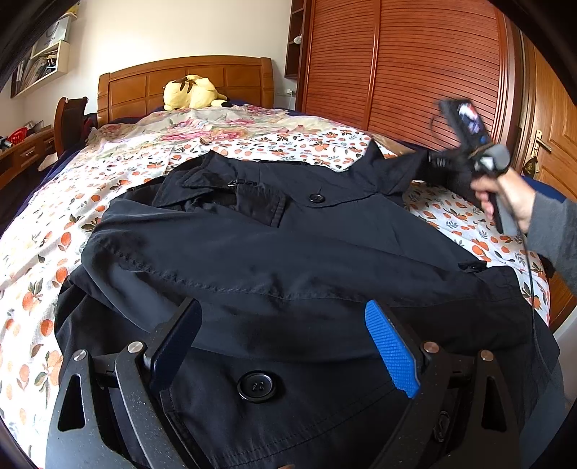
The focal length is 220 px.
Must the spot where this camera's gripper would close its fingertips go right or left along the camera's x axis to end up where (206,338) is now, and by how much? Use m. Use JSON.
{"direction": "left", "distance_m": 0.049}

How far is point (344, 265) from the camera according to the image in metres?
0.214

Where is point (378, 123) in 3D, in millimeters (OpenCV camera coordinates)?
(464, -579, 888)

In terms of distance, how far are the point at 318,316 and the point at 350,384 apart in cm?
5.6

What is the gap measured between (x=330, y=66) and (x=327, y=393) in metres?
1.503

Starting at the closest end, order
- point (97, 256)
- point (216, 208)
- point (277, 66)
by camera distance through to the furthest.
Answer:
point (97, 256) → point (216, 208) → point (277, 66)

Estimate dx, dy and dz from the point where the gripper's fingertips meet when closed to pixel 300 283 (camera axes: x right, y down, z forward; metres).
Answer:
(0.016, 0.000, 0.060)

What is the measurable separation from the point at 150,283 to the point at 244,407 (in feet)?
0.394

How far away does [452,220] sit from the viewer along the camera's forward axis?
333 mm

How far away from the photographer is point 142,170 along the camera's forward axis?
415mm

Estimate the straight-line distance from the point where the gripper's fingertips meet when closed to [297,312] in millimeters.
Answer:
35

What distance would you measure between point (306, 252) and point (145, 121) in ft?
4.268

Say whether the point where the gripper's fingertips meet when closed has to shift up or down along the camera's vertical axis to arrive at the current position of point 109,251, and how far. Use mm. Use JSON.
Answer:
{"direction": "up", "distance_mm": 27}

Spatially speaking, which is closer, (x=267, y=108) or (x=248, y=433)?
(x=248, y=433)

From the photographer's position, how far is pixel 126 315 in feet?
0.433

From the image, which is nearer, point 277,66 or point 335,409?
point 335,409

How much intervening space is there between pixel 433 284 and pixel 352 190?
212mm

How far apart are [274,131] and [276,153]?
305 mm

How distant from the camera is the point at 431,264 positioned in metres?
0.206

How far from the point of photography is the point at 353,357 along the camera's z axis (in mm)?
125

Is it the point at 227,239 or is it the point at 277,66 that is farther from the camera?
the point at 277,66

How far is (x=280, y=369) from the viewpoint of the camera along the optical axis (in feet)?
0.401

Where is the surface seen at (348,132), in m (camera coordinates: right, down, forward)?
(0.242, -0.405, 0.714)

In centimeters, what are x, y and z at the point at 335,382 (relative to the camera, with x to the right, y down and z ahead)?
(3.3, 8.5, 11.5)

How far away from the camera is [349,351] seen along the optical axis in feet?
0.419

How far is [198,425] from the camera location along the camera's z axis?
0.084 meters

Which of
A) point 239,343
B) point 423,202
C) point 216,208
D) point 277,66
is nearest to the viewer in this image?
point 239,343
